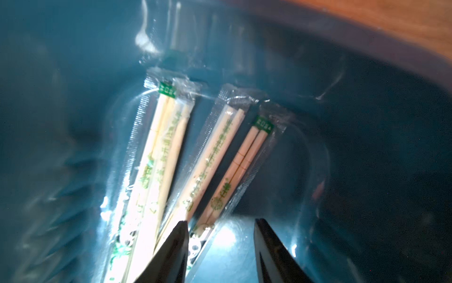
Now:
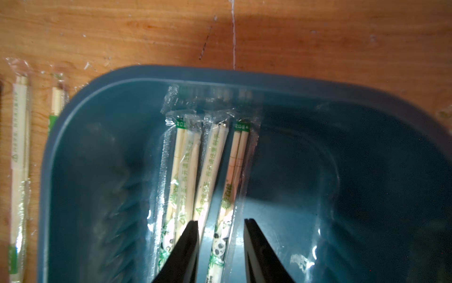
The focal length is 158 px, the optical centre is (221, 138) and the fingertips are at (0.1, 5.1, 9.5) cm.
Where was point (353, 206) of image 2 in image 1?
[342, 205]
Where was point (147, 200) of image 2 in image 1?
[103, 184]
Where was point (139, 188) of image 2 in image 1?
[92, 167]
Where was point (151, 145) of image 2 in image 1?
[114, 112]
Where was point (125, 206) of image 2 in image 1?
[69, 190]
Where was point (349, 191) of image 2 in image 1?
[340, 190]
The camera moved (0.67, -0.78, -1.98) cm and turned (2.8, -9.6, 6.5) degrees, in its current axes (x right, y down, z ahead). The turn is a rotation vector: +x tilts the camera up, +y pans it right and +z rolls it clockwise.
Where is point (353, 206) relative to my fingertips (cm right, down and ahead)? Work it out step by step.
In image 1: (342, 205)
Lens distortion: small
Corrected for the turn = (342, 205) rotated by (-2.8, 9.6, -6.5) degrees = (404, 208)
Shift in x = 404 - 353 = 51 px
Pixels from centre = 404 - 221 = 183 px
Depth = (focal length * move right - pixels from centre * move ahead) / shift = (158 * 0.67 - 183 * (-1.98)) / 51 = (105.86 - (-362.34)) / 51 = 468.2 / 51 = 9.2 cm
Right of the camera ~ 7.7 cm
Down from the camera ~ 3.7 cm
From the fingertips = (right, down, depth) - fingertips = (7.7, 3.7, 9.2) - (0.1, 5.1, 9.5) = (7.6, -1.4, -0.3) cm
Would closing now pinch that exact spot? no
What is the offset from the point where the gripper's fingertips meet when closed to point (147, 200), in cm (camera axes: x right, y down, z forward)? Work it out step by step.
In image 1: (103, 184)
Lens distortion: small
Corrected for the turn = (103, 184) rotated by (-2.8, 9.6, -6.5) degrees = (144, 198)
Shift in x = 144 - 147 = -3 px, too small to triangulate
Depth ~ 13.1 cm
Right of the camera ~ -6.1 cm
Down from the camera ~ 4.8 cm
From the fingertips = (right, down, depth) - fingertips = (-6.1, 4.8, 13.1) - (0.1, 5.1, 9.5) = (-6.2, -0.3, 3.6) cm
Would closing now pinch that exact spot? no
